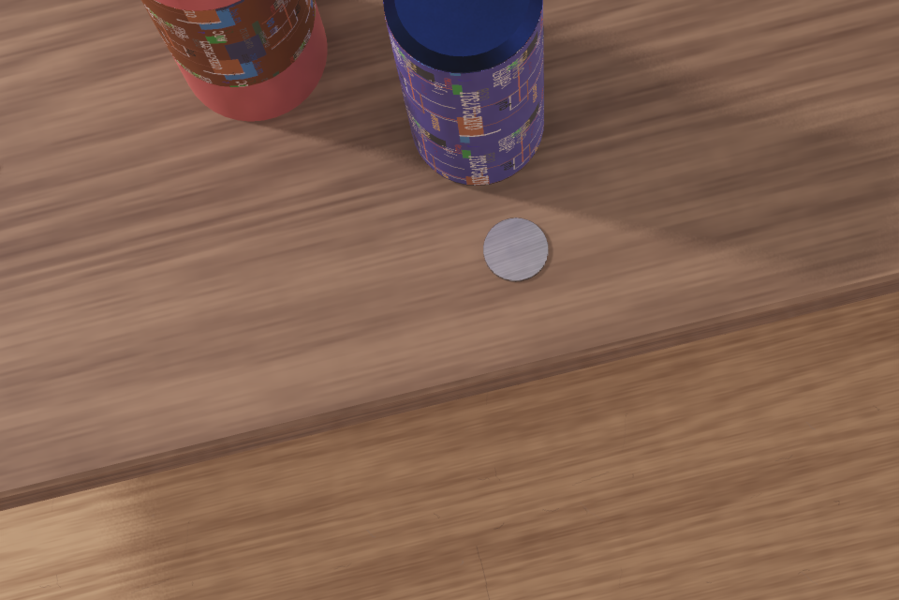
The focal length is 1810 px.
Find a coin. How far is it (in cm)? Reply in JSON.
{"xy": [515, 249], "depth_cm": 71.2}
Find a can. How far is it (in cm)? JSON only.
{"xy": [471, 82], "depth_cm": 60.4}
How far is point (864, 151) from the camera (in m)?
0.716
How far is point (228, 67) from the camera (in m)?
0.673
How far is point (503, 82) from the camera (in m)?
0.613
